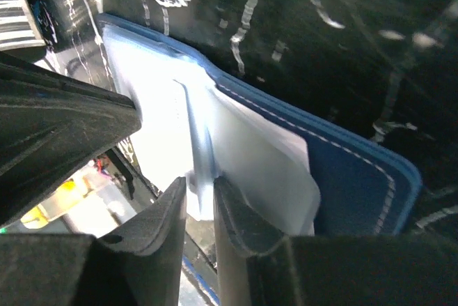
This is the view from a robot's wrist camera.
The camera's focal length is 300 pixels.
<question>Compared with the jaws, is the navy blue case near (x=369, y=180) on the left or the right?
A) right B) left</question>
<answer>A</answer>
